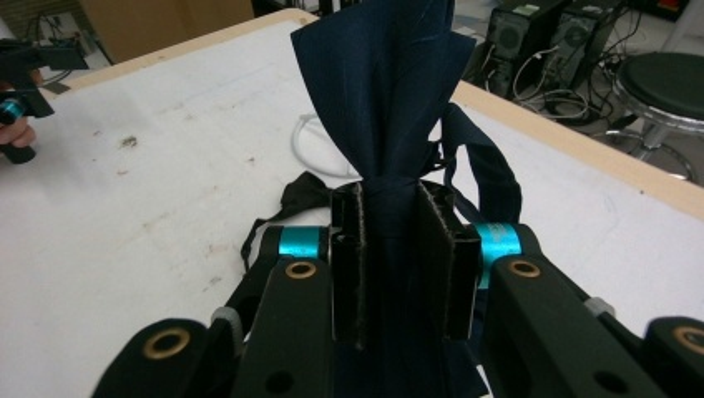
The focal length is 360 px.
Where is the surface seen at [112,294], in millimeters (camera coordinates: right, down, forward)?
(-189, 76, 282)

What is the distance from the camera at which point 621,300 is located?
10.29 inches

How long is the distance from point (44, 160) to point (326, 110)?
17.40 inches

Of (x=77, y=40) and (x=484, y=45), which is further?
(x=77, y=40)

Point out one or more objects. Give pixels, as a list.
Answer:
- dark navy fabric bow tie (391, 100)

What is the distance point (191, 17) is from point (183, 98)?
161.4cm

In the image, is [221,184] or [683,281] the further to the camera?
[221,184]

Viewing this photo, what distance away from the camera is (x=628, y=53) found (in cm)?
181.5

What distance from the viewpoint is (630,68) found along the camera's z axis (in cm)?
93.8

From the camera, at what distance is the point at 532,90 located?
1.62 meters

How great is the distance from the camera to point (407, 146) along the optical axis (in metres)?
0.11

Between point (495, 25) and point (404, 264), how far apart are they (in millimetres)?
1656

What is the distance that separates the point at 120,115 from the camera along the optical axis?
460 millimetres

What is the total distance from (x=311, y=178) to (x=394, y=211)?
251mm

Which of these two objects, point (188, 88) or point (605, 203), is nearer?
point (605, 203)

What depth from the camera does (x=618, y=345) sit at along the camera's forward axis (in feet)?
0.16

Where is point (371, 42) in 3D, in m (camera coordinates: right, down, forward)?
(0.006, -0.048, 0.110)

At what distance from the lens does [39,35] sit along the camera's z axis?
6.108ft
